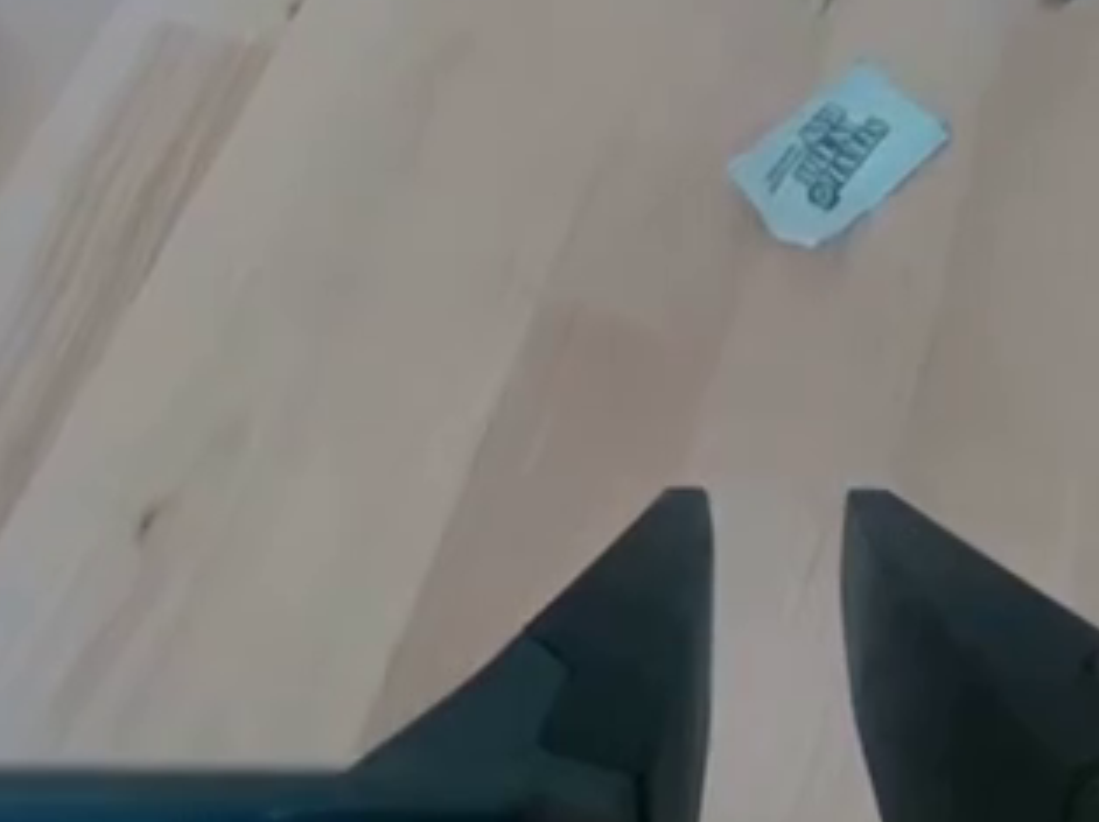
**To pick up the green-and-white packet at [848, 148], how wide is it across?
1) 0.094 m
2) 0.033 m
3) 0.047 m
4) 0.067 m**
2

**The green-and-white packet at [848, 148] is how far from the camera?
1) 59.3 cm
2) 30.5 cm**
2

